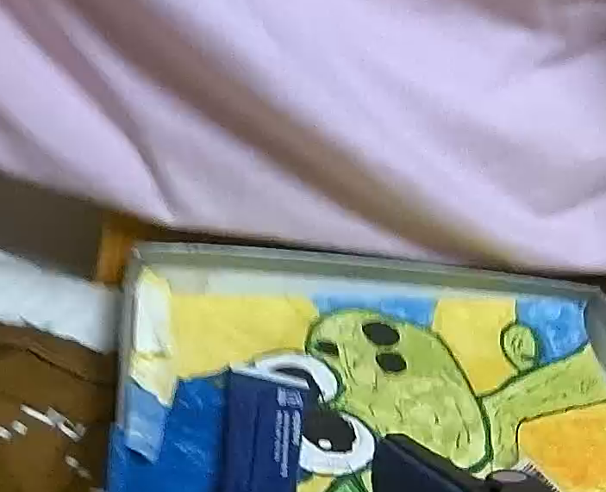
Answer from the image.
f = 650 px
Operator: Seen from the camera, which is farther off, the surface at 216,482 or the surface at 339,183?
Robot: The surface at 339,183
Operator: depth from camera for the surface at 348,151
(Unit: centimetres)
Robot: 36.2 centimetres
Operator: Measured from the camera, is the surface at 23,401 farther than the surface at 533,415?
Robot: No
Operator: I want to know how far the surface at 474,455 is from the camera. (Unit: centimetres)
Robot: 34.7 centimetres
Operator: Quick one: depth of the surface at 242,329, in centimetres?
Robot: 38.2 centimetres
